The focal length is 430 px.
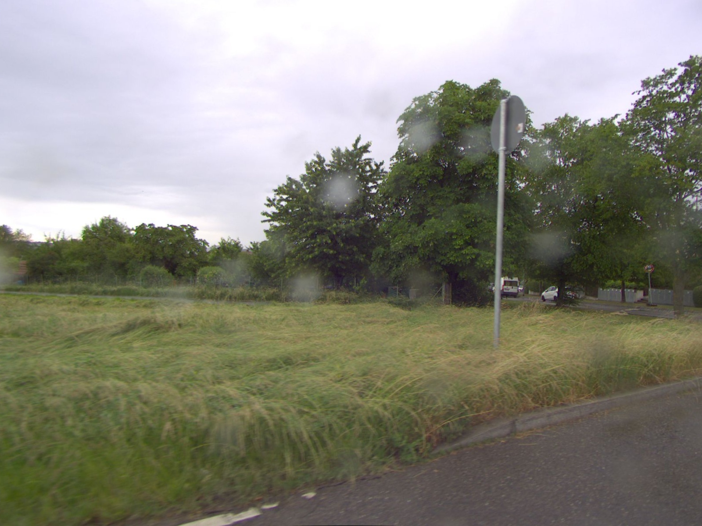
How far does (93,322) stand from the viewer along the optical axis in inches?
331

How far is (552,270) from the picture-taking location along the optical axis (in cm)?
2528

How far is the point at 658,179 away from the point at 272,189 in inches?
709

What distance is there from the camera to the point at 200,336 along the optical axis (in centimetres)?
814

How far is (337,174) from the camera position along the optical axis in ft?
77.4

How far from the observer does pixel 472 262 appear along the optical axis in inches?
744

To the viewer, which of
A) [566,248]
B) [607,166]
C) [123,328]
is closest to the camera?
[123,328]

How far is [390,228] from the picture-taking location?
2130 centimetres

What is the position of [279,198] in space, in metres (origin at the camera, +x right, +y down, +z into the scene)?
(-4.23, -3.70, 25.69)

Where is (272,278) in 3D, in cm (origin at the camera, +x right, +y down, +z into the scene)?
(-504, 93, 2751)

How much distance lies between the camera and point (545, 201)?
23887 mm

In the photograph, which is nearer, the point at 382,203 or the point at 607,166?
the point at 607,166

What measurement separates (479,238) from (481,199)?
2420mm

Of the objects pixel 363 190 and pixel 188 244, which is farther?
pixel 188 244

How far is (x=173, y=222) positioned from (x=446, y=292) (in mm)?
37362

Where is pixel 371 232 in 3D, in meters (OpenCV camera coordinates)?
(1.15, -1.66, 24.62)

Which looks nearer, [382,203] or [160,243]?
[382,203]

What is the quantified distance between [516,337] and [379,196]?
1682cm

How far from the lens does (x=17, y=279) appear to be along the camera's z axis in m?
38.2

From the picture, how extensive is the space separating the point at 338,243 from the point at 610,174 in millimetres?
13412

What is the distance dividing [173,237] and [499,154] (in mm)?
44989

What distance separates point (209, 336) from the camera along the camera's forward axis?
8131mm

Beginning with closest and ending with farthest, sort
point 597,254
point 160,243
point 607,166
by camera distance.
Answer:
point 607,166
point 597,254
point 160,243
